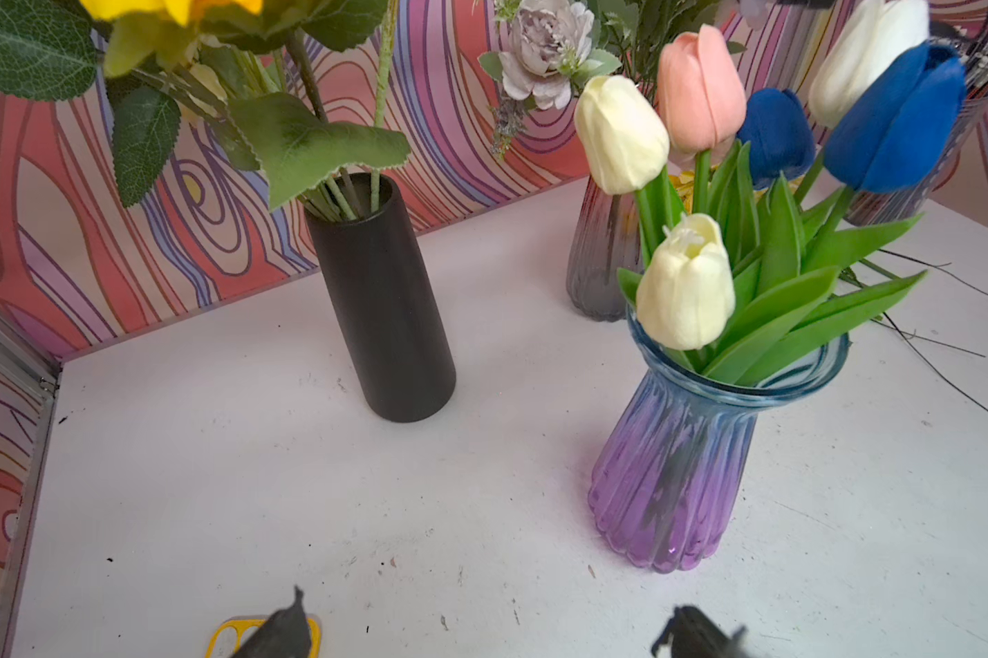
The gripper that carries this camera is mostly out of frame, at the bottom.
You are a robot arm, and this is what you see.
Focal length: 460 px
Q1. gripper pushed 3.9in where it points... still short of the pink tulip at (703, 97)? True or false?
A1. True

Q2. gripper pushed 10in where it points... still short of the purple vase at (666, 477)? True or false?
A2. False

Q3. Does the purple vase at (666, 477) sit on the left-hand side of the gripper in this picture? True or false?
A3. False

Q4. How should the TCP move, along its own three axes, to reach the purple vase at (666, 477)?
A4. 4.5in right, then 3.8in down, then 6.6in forward

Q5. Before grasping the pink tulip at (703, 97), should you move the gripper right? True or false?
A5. True

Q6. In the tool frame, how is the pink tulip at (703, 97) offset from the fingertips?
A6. 3.6in right, then 3.8in up, then 6.2in forward

